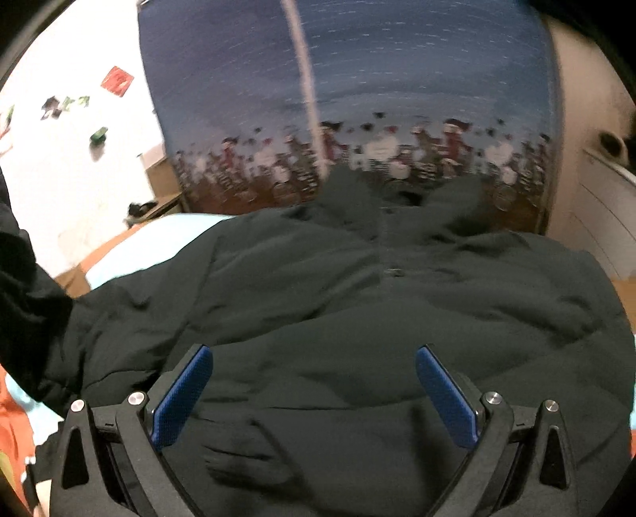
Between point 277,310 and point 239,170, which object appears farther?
point 239,170

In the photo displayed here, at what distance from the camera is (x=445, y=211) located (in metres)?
0.250

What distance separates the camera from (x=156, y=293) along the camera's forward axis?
26.3cm

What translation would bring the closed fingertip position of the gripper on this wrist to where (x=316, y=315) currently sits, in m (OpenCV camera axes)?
(0.000, -0.004, 0.067)

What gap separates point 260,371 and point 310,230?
15.8 centimetres

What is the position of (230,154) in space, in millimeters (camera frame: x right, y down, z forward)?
(-306, -445, 785)

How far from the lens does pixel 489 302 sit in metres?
0.176

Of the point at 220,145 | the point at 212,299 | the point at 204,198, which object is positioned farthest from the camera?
the point at 204,198

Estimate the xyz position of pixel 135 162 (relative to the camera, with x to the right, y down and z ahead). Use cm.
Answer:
(-159.5, -101.7, 158.2)

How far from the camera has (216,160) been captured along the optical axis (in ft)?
2.731

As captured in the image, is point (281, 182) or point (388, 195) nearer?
point (388, 195)

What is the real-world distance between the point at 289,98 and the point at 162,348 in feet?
2.327

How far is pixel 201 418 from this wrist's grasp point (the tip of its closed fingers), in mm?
110

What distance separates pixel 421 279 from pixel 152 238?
0.442 m

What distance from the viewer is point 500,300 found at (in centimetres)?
17.3

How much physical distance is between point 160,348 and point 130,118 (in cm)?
236.7

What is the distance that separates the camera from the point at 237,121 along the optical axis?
2.242 feet

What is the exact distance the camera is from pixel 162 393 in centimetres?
6.7

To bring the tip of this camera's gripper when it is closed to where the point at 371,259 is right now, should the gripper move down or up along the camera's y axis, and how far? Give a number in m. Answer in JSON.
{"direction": "up", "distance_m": 0.052}

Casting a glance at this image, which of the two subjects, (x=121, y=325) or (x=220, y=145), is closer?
(x=121, y=325)

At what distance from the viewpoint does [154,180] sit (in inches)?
47.58

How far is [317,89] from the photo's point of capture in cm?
54.6

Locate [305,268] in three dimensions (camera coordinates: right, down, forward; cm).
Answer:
(-0.8, -0.7, 22.7)

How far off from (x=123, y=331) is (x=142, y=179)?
7.165ft

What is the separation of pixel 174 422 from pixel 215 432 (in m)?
0.091

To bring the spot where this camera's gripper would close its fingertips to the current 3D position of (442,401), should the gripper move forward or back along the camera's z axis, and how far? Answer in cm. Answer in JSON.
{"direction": "back", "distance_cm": 5.0}

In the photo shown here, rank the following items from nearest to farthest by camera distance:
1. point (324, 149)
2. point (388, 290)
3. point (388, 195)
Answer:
point (388, 290) → point (388, 195) → point (324, 149)
